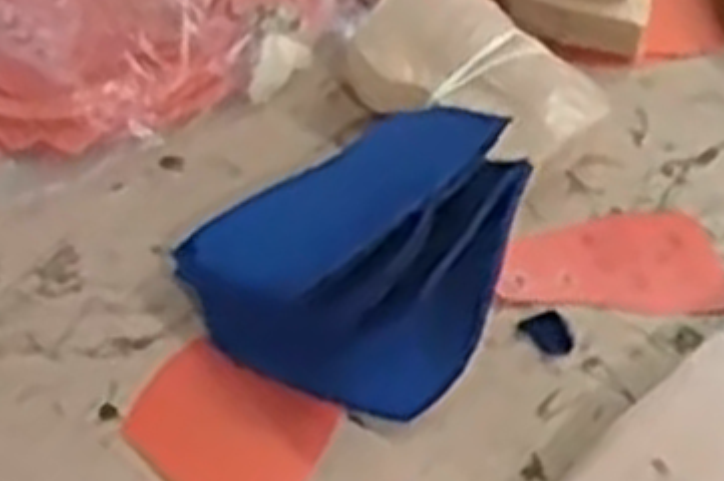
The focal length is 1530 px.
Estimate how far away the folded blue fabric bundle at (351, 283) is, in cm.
53.3
